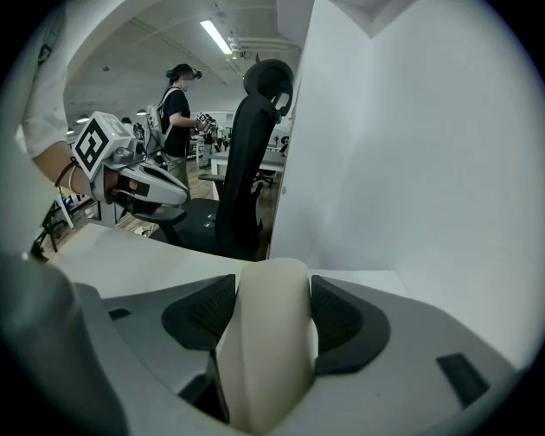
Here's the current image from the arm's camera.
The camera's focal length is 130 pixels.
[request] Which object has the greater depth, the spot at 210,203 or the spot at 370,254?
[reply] The spot at 210,203.
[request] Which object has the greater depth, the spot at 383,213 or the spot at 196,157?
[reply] The spot at 196,157.
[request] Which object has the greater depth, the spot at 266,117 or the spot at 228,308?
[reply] The spot at 266,117.
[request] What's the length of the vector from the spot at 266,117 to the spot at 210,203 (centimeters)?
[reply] Around 70.0 centimeters.
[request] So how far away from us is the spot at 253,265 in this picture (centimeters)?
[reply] Around 9.7 centimeters.
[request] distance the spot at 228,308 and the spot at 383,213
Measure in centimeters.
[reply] Around 28.5 centimeters.
